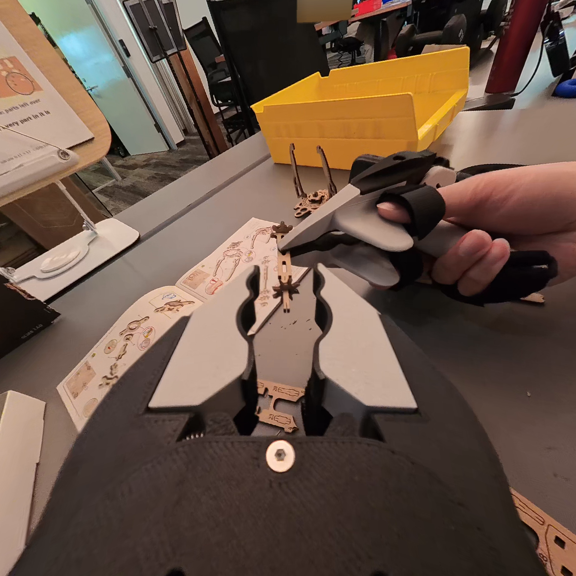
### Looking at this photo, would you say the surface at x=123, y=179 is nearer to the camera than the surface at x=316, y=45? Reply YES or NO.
NO

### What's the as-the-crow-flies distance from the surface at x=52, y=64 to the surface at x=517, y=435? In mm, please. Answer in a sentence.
My estimate is 572 mm.

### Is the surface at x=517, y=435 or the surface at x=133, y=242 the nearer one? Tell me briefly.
Going with the surface at x=517, y=435.

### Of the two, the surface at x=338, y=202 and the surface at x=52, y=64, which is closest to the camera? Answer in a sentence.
The surface at x=338, y=202 is the nearer one.

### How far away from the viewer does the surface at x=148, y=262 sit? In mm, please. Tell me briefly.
About 353 mm from the camera.

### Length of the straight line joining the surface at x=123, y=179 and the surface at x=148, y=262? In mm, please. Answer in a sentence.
They're about 3808 mm apart.

